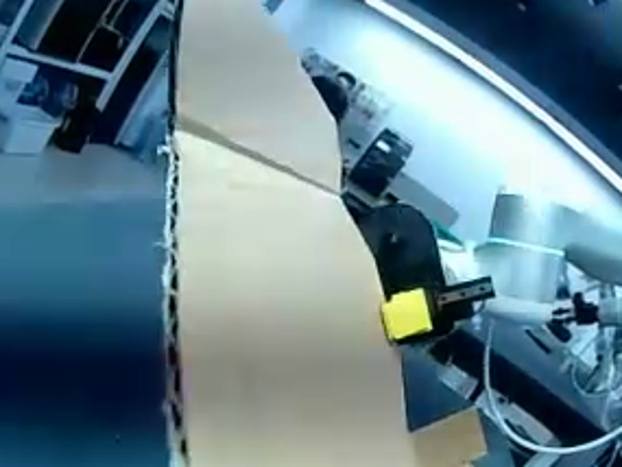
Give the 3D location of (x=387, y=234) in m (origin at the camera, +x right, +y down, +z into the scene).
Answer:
(0.061, 0.000, 0.369)

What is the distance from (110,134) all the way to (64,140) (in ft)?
2.288

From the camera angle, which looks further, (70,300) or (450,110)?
(450,110)

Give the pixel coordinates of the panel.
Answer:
(291, 463)

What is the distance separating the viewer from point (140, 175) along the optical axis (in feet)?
11.405

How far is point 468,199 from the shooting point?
4.647 metres

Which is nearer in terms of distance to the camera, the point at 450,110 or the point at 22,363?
the point at 22,363

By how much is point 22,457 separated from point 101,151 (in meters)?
3.689

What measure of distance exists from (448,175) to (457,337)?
366.3cm

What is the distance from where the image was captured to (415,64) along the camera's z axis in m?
4.724

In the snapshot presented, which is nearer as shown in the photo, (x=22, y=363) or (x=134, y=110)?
(x=22, y=363)

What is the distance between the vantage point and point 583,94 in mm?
3990

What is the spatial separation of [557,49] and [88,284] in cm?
492.0

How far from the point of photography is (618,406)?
1546 millimetres

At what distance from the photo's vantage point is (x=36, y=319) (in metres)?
0.298

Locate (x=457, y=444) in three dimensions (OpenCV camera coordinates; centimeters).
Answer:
(9.1, 13.1, 25.6)

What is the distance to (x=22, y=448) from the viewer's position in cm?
19.6

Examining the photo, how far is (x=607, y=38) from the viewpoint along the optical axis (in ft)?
10.569
